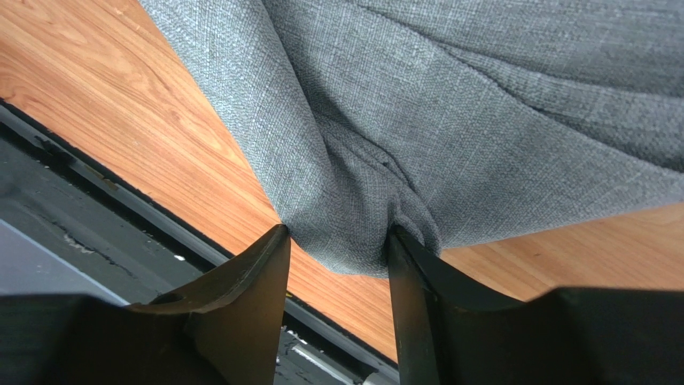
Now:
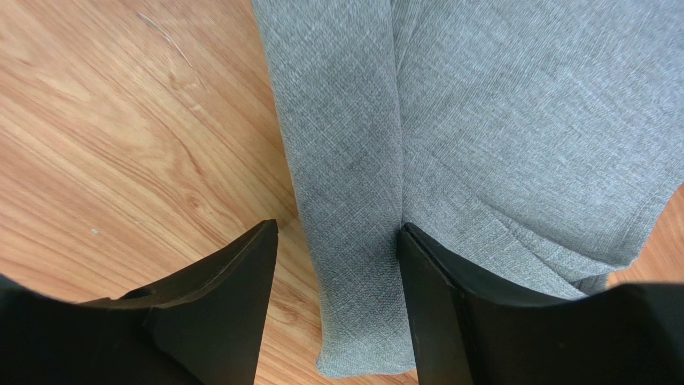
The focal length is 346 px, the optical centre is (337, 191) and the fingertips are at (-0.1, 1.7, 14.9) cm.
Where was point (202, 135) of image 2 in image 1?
[154, 53]
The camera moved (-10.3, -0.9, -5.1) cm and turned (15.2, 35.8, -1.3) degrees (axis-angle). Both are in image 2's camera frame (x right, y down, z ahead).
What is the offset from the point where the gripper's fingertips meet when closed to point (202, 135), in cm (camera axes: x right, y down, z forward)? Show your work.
Match in image 1: (154, 53)
Lens distortion: small
Corrected for the turn = (154, 53) rotated by (-15.2, -35.8, 1.3) degrees = (-285, 71)
Shift in x = -285 − 202 = -487 px
Pixels from centre = -285 − 337 = -622 px
Depth = (focal length × move right − pixels from centre × move ahead) ÷ shift = (346 × (-10.3) − (-622) × (-5.1)) ÷ (-487) = (-3563.8 − 3172.2) ÷ (-487) = -6736 ÷ (-487) = 13.8 cm
Right of the camera = (x − centre x) × depth ÷ focal length = (202 − 337) × 13.8 ÷ 346 = -5.4 cm
Down from the camera = (y − centre y) × depth ÷ focal length = (135 − 191) × 13.8 ÷ 346 = -2.2 cm
From the fingertips = (right, down, depth) − fingertips = (-5.4, -2.2, 13.8) − (-0.1, 1.7, 14.9) = (-5.3, -3.9, -1.1) cm
Between the fingers? no
